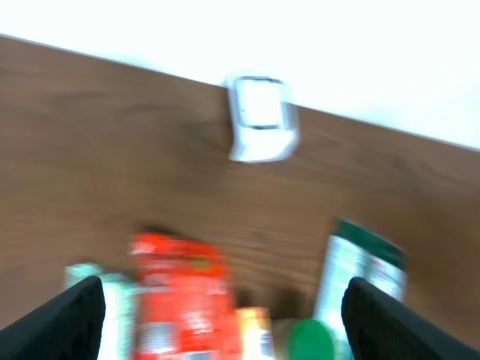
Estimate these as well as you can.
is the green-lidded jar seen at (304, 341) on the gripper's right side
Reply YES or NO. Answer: YES
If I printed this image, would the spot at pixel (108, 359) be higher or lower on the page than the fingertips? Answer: lower
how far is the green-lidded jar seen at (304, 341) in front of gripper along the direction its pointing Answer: 0.181 meters
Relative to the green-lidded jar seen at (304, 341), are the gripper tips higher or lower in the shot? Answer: higher
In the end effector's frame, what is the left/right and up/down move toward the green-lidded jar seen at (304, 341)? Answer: right by 0.095 meters, down by 0.257 meters
